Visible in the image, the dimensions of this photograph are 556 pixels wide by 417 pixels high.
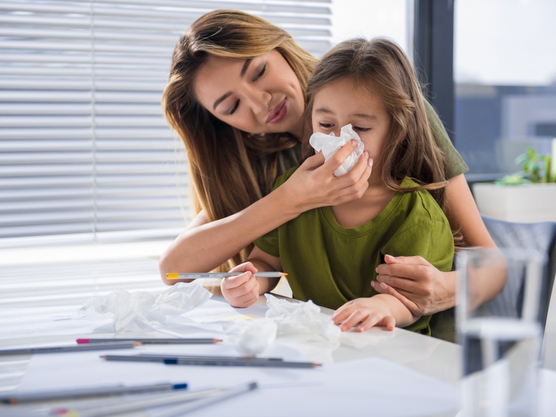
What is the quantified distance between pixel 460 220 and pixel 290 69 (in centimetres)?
55

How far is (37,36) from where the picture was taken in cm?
202

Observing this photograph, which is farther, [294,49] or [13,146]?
[13,146]

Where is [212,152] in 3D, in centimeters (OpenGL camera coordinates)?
(-18, 15, -165)

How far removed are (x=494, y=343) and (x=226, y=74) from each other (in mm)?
1092

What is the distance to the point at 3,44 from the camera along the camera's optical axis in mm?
2006

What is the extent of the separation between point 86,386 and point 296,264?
2.30 ft

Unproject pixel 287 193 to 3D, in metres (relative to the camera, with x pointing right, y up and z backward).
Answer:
(0.02, 0.03, -1.24)

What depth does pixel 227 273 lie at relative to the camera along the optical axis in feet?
3.49

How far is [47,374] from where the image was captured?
27.9 inches

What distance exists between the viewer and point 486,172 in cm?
270

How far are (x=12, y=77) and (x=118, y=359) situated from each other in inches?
62.4

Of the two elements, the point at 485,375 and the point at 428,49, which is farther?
the point at 428,49

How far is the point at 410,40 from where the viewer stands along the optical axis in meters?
2.45

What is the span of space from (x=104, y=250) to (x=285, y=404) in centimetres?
159

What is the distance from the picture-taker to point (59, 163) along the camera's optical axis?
209cm

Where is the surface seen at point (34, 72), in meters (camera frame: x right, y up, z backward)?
(-0.80, 0.45, -2.03)

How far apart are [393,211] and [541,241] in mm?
318

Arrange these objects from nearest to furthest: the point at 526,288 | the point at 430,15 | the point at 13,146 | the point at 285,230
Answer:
the point at 526,288 → the point at 285,230 → the point at 13,146 → the point at 430,15

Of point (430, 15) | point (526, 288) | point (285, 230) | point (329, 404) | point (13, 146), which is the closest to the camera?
point (526, 288)

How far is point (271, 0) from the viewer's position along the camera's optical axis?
225 centimetres

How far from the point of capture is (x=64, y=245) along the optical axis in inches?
83.3
